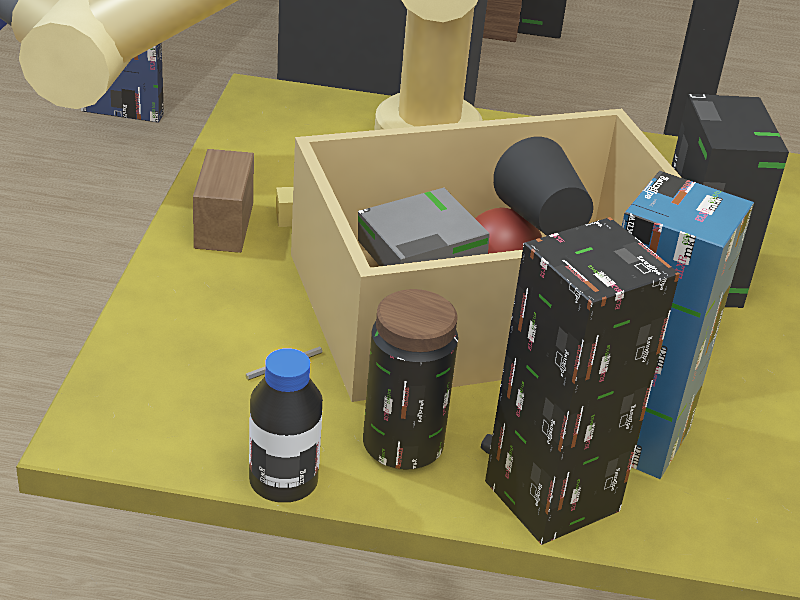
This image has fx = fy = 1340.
Quick check: how far is the jar near <410, 378> from the bottle near <285, 429>?
[A] 92 mm [B] 199 mm
=> A
Quick check: how far is point <401, 353> from the cup near <542, 186>?
[A] 140 mm [B] 84 mm [C] 233 mm [D] 50 mm
=> C
Quick check: how far is the box near <421, 230> from point <318, 251>?
[A] 88 mm [B] 19 mm [C] 189 mm [D] 41 mm
=> A
Quick check: how far is point <614, 323> from point <594, 407>?
[A] 33 mm [B] 48 mm [C] 69 mm [D] 99 mm
=> C
Quick check: how far is point <570, 416> from point <650, 450>?
[A] 148 mm [B] 62 mm [C] 96 mm
=> A
Is the distance from the camera to the jar near <410, 378> greater than the distance to the cup near <542, 186>?
[A] No [B] Yes
=> A
What's the range from the camera to the box near <421, 230>?
[A] 9444 mm [B] 1052 mm [C] 2187 mm [D] 4544 mm
=> B
